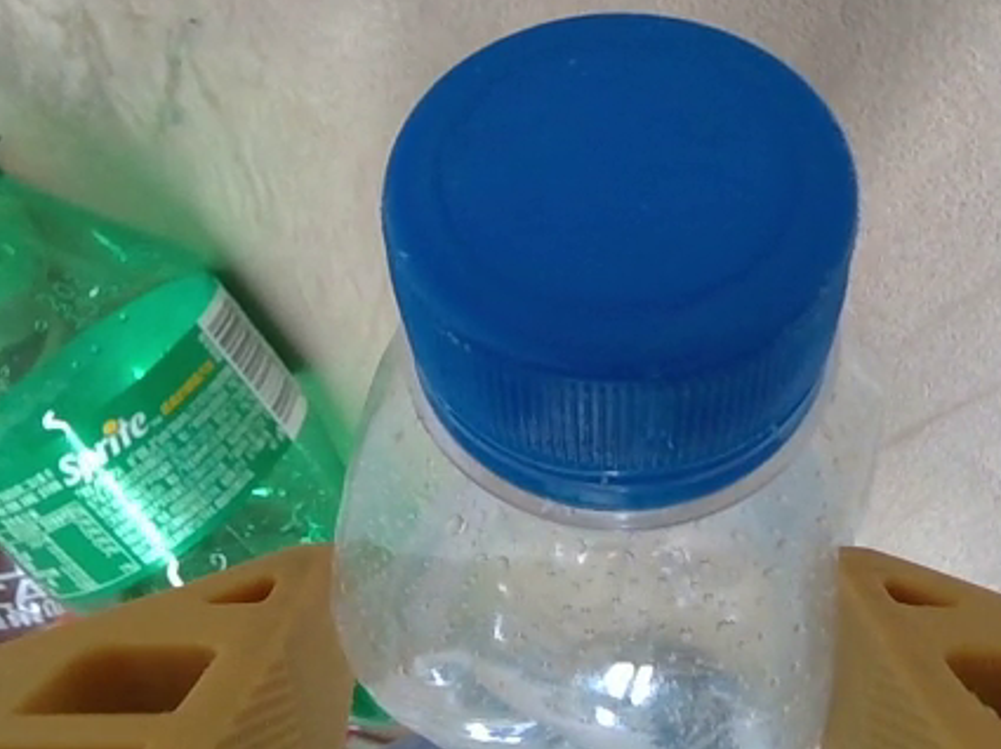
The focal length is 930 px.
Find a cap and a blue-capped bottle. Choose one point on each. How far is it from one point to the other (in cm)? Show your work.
Cap: pixel (622, 187), depth ≈ 6.4 cm
Blue-capped bottle: pixel (613, 465), depth ≈ 6.5 cm
Difference across the image ≈ 1.9 cm
Depth difference = 6.5 − 6.4 = 0.1 cm
Straight-line distance = √(difference across the image² + depth difference²) = √(1.9² + 0.1²) = 1.9 cm
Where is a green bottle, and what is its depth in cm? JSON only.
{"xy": [95, 403], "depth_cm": 16.1}
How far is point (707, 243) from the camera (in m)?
0.06
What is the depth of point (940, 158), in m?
0.12
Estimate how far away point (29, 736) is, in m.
0.06
